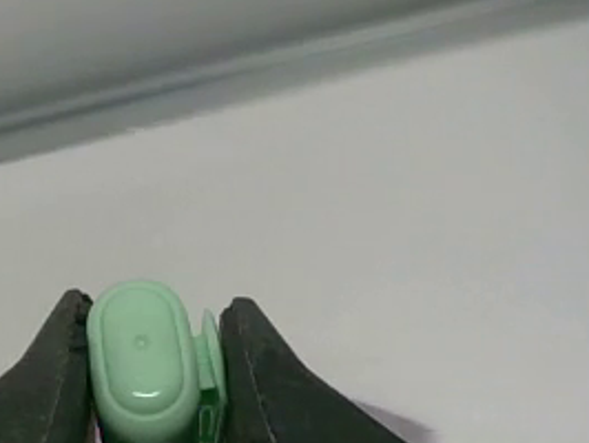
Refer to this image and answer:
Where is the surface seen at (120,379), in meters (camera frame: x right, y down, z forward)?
(-0.023, 0.020, 0.112)

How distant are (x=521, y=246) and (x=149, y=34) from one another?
0.894ft

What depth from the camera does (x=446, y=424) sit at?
0.43 m

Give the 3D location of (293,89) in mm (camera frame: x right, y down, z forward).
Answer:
(-2, -84, 554)

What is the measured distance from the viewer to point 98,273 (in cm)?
49.7

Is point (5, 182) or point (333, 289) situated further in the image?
point (5, 182)

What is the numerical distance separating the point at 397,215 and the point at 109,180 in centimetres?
17.5

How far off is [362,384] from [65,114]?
0.900ft

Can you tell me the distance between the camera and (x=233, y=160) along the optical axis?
1.722ft

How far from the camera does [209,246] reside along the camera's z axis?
0.50 m

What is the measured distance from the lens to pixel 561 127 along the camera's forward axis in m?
0.51

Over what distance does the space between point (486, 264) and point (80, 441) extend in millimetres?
387

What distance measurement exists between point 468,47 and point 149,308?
1.528ft

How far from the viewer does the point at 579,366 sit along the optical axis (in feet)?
1.45

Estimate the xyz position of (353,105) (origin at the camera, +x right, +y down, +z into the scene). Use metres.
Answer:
(0.034, -0.071, 0.535)

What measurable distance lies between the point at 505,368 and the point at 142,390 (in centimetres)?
35.7

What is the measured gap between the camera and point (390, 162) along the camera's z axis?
0.51 metres

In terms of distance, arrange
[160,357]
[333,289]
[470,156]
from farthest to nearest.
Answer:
[470,156] → [333,289] → [160,357]

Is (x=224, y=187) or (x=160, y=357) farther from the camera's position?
(x=224, y=187)

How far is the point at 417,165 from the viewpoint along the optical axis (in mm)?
509

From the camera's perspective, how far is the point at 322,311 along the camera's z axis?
1.541 feet

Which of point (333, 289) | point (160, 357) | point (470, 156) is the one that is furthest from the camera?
point (470, 156)

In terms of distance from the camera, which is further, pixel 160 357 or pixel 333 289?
pixel 333 289
